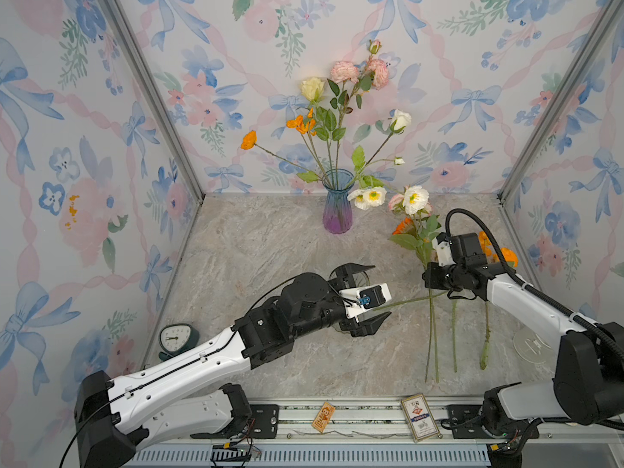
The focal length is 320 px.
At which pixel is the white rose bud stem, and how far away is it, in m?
(400, 120), 0.836 m
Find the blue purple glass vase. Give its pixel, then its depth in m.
(338, 209), 1.047 m
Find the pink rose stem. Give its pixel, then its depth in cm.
(347, 83), 90.5 cm
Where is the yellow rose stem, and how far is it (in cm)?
(313, 89), 89.3 cm
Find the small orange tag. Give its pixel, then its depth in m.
(325, 413), 0.759 m
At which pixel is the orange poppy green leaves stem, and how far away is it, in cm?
(486, 345), 85.2 cm
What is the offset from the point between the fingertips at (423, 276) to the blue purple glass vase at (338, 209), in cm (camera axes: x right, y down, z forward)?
-24.0, -19.7, 13.7
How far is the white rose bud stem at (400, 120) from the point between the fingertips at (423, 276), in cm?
43.3
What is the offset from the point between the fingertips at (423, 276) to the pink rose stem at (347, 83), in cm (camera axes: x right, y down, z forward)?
-21.7, -54.6, -0.4
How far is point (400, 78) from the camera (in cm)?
93.0
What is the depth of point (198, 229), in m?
1.138
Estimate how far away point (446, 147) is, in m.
1.110
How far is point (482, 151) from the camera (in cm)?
112.0
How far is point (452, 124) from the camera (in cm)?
104.6
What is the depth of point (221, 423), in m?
0.616
